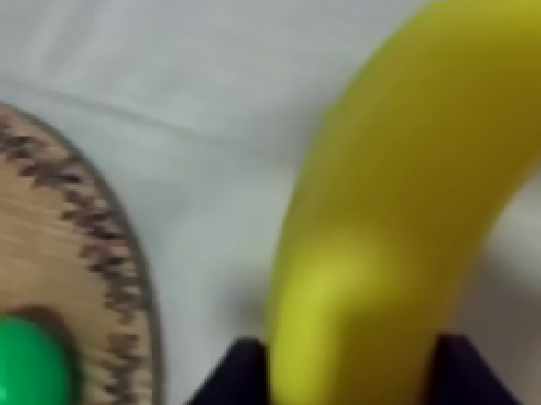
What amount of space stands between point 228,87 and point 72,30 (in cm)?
10.2

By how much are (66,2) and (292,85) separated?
0.146 meters

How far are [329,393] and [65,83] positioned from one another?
0.307 meters

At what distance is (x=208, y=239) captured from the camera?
35.0 cm

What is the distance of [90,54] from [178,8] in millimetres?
55

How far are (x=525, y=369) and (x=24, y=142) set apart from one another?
11.04 inches

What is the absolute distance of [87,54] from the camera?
1.246 feet

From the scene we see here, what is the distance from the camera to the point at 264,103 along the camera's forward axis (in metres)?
0.354

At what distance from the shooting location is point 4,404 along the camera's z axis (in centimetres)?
30.2

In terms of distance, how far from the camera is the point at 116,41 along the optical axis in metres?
0.377

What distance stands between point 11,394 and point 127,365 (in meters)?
0.061

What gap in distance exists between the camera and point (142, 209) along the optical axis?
0.359m

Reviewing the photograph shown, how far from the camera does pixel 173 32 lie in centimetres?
37.1

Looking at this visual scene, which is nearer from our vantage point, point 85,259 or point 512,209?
point 512,209

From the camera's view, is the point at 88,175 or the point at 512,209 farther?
the point at 88,175

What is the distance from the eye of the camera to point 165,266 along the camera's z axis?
35.2 cm

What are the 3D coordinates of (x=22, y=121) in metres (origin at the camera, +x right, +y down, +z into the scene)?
(-0.135, -0.044, 0.370)

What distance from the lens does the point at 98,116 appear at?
0.373 meters

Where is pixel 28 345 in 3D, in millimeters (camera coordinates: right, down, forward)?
(-114, 65, 316)

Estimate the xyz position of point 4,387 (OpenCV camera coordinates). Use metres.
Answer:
(-0.124, 0.082, 0.303)
